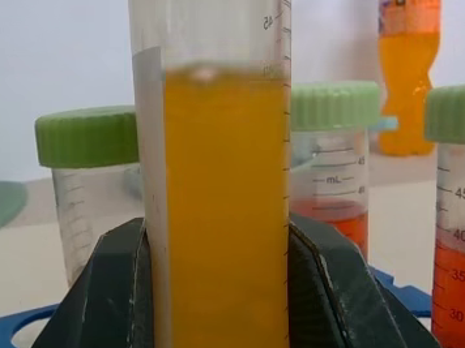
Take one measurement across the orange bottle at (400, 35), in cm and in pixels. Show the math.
Actual span ~ 5.9 cm
Endpoints: (379, 35), (439, 35)
Span in pixels = 439 - 379 = 60 px
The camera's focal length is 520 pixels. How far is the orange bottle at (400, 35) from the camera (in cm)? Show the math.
Distance from the camera = focal length * actual span / span in pixels = 520 * 5.9 / 60 = 51.1 cm
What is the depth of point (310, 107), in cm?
15.1
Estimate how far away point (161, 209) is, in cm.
8.3
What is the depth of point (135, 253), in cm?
8.1
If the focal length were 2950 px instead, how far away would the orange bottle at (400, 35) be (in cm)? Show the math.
Distance from the camera = focal length * actual span / span in pixels = 2950 * 5.9 / 60 = 290.1 cm
